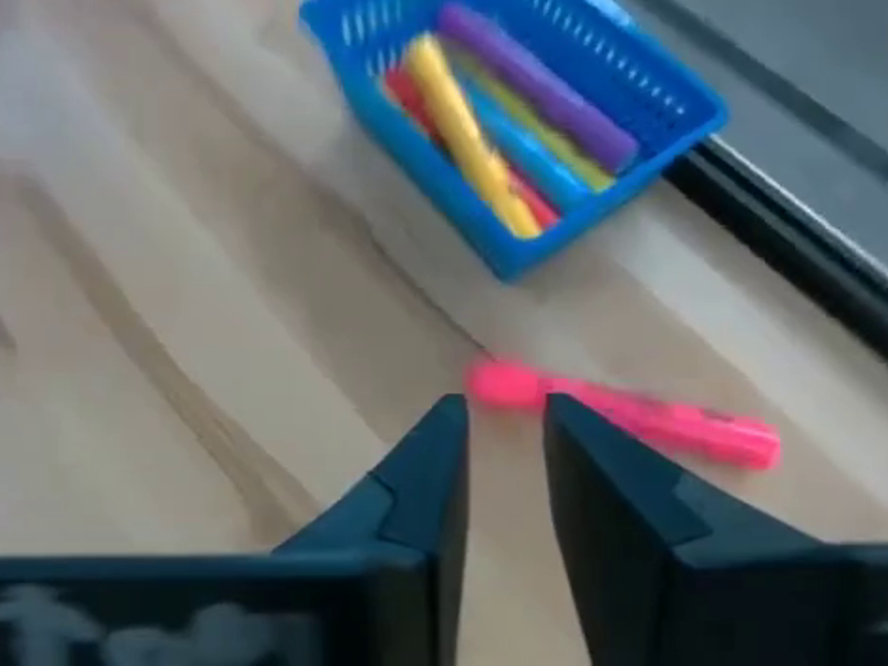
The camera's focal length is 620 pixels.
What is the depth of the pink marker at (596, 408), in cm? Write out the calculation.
Physical size ≈ 12.8 cm
Edge pixels: (470, 378), (778, 452)
Size in pixels = √((778 - 470)² + (452 - 378)²) = 317 px
Distance from the camera = focal length × physical size / size in pixels = 620 × 12.8 / 317 = 25.0 cm
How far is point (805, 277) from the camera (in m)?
0.285
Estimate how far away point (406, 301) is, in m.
0.283
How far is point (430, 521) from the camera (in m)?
0.063
